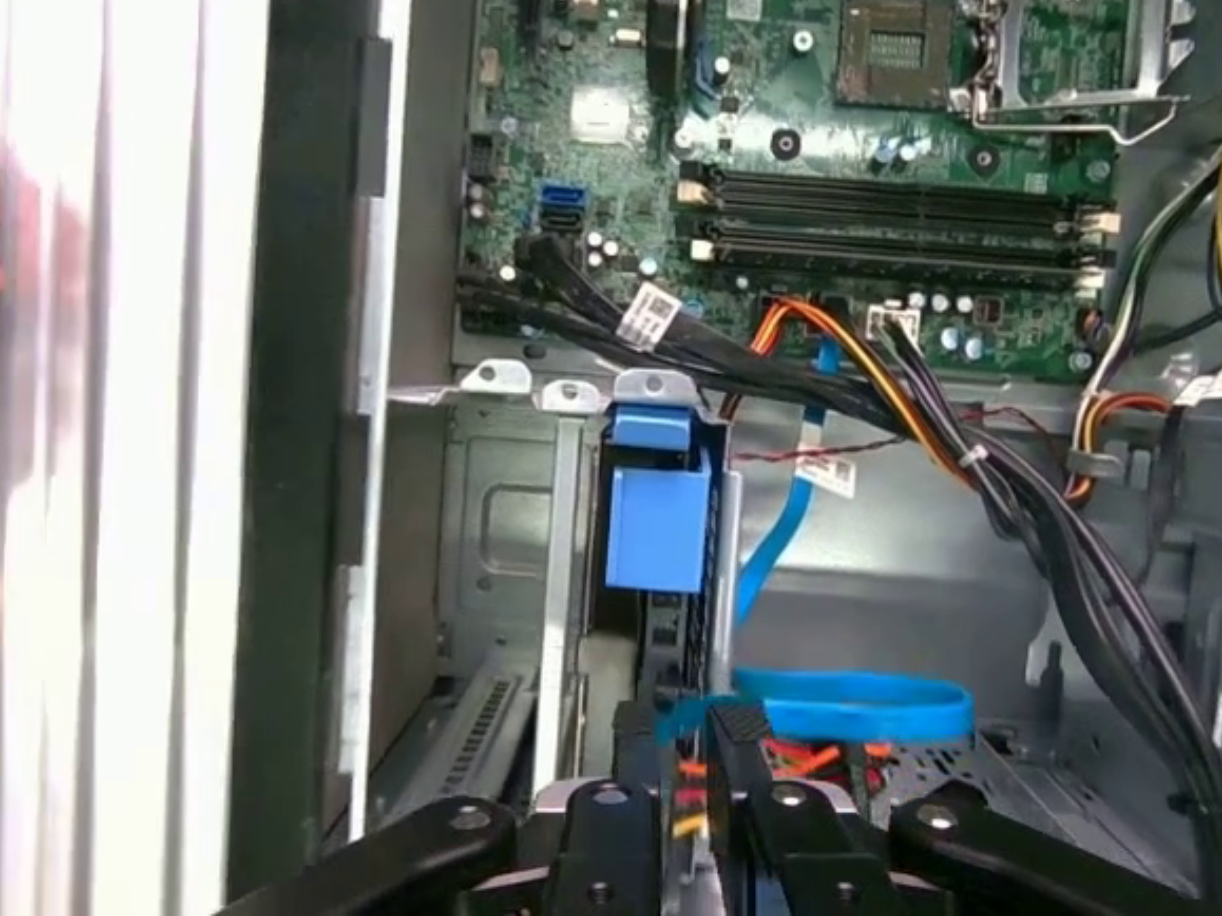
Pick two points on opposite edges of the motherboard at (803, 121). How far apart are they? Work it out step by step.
Real span: about 24.4 cm
Opposite edges: (474, 98), (1114, 144)
Span in pixels = sqrt((1114 - 474)^2 + (144 - 98)^2) = 642 px
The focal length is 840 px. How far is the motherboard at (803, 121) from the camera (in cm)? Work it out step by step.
Depth = focal length * real span / span in pixels = 840 * 24.4 / 642 = 31.9 cm
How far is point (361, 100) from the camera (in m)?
0.17
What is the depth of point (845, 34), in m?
0.32
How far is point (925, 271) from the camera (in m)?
0.31
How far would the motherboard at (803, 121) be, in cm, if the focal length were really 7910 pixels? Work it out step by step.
Depth = focal length * real span / span in pixels = 7910 * 24.4 / 642 = 300.6 cm
